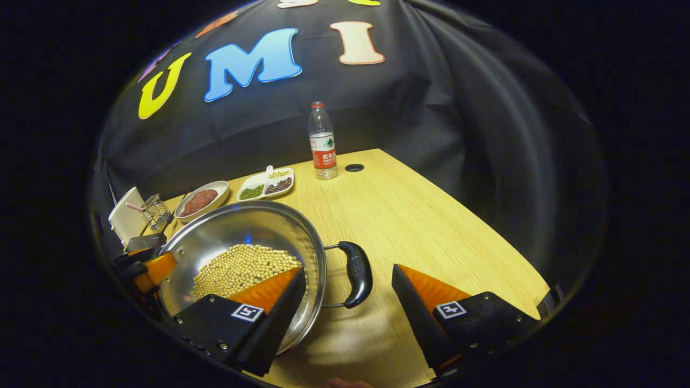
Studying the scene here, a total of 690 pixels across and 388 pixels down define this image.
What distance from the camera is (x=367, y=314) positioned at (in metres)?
0.138

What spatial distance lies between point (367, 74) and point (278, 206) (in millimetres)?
544

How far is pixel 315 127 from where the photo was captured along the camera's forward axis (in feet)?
1.203

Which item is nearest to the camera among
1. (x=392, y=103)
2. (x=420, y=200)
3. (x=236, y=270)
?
(x=236, y=270)

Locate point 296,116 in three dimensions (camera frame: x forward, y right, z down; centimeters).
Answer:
(47.0, -15.7, -29.1)

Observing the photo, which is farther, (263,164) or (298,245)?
(263,164)

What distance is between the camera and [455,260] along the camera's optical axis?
0.604 feet

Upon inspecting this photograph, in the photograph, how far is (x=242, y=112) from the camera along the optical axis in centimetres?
40.7

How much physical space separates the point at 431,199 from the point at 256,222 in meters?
0.319

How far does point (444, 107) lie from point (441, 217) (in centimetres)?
50.6

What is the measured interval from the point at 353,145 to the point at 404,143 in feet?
0.633

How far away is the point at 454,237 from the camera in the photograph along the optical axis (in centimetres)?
22.0

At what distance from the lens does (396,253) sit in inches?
8.53

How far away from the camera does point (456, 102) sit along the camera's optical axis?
439 mm

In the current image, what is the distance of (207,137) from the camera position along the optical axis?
1.315 feet

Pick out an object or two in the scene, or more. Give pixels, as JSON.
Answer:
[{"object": "pot", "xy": [357, 273]}]

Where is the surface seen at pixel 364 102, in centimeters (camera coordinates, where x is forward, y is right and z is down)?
(48.8, 6.1, -36.2)

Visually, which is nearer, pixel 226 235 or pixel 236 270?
pixel 236 270
